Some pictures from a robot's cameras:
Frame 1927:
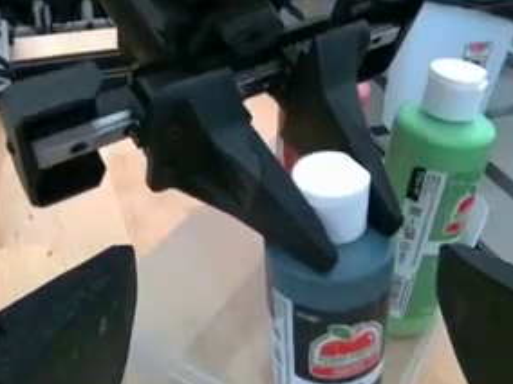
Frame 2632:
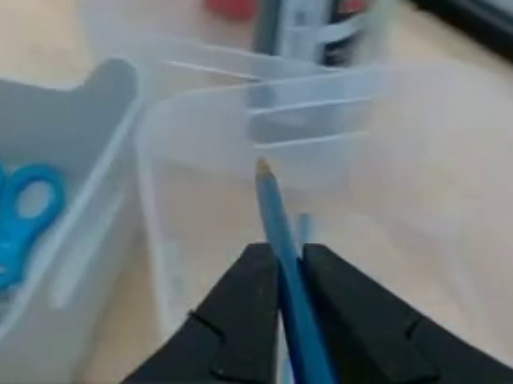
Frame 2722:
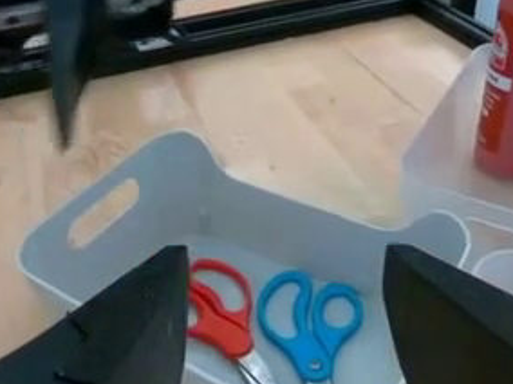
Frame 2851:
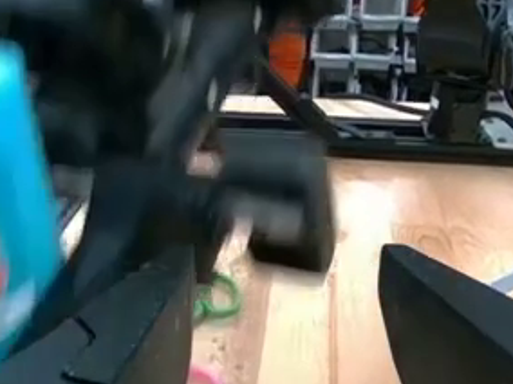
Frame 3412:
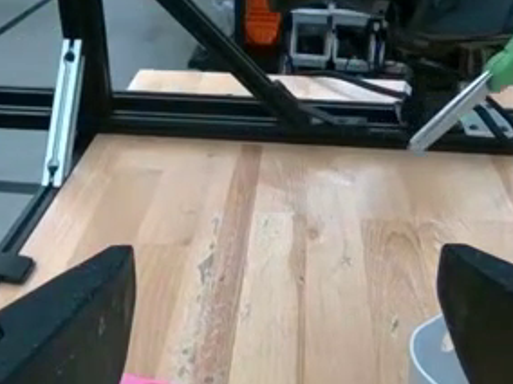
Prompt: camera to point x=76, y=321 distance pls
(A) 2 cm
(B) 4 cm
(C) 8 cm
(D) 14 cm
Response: C

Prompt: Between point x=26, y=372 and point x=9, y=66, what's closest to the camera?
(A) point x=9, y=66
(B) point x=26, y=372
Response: B

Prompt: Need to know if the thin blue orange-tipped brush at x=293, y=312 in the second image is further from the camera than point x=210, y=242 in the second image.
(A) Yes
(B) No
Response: B

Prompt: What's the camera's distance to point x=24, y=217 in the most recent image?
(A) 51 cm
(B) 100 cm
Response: A

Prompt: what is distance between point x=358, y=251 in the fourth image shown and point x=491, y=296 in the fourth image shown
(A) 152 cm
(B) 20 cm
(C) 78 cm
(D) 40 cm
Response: D

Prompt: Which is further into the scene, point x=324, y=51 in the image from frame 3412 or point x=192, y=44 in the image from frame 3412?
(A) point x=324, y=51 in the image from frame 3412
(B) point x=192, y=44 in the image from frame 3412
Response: B

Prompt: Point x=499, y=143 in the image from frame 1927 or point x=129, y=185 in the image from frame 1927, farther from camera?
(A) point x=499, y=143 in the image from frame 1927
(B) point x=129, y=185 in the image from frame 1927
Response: A

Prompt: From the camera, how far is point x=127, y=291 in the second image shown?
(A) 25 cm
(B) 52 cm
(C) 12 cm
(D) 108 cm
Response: A

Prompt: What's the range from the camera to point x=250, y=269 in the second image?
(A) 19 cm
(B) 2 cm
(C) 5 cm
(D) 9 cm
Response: D

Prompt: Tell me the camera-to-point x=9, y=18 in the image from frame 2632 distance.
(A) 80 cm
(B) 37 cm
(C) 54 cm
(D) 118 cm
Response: B

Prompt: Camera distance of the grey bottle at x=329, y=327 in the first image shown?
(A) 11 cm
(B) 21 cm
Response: B

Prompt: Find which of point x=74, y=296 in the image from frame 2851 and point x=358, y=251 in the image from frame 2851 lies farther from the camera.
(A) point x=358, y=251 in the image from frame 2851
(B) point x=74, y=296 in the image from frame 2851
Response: A

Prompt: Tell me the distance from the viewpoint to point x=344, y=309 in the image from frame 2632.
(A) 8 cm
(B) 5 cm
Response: A

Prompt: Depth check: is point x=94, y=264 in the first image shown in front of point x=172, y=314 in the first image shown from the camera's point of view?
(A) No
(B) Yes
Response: B

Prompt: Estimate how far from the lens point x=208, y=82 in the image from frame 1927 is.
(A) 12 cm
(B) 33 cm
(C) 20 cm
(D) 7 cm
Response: C

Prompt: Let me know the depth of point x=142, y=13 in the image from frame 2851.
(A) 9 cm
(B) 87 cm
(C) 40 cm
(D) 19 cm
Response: D

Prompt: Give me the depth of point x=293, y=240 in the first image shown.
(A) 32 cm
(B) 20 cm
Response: B

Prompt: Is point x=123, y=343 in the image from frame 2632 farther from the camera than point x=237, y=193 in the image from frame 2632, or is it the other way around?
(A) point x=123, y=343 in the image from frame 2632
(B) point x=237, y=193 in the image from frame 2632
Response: B

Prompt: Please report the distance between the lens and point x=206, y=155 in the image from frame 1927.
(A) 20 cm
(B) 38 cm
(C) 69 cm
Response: A

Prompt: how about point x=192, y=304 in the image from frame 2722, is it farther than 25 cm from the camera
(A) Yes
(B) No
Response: A

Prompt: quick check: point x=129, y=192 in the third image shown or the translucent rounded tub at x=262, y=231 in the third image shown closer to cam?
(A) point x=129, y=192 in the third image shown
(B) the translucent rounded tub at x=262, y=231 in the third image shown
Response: B

